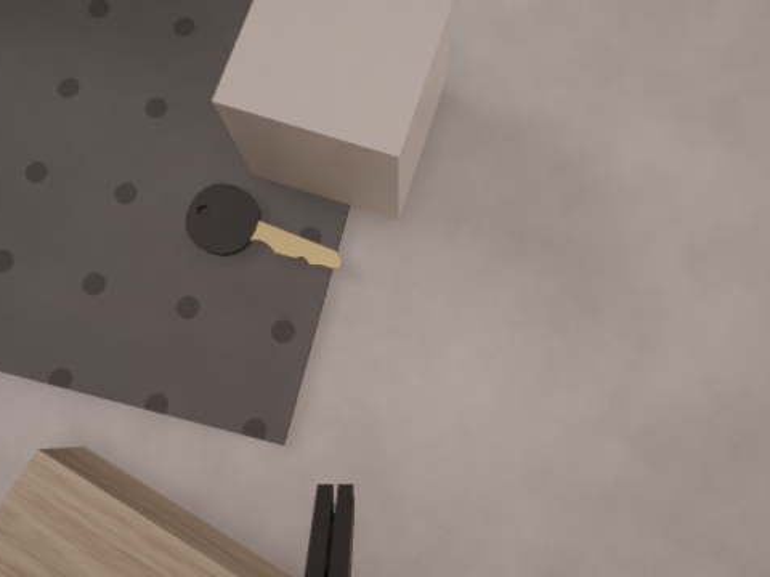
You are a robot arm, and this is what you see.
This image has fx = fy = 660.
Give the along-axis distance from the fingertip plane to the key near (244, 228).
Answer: The key near (244, 228) is 9.4 centimeters ahead.
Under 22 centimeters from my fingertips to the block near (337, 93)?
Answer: yep
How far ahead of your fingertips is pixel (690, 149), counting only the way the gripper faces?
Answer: Around 11.3 centimeters forward.
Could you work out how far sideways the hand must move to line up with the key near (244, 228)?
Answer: Approximately 3.6 centimeters to the left.
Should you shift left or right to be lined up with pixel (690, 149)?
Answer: Right, that's it.
